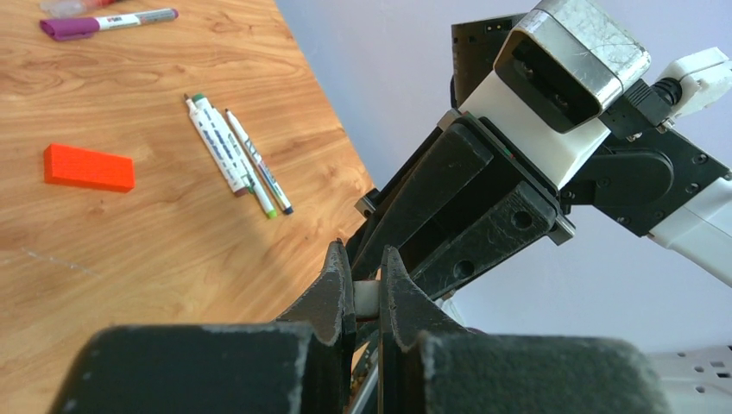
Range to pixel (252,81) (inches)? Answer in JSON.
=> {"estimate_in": 18.2}
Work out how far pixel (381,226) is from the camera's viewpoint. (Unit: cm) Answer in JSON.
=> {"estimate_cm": 15.6}
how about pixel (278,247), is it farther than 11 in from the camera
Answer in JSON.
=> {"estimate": true}
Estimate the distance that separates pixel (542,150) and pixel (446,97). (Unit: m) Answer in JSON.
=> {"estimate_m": 0.450}
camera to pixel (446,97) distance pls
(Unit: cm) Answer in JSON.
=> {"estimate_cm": 57.5}
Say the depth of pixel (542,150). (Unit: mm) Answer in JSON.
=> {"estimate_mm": 153}
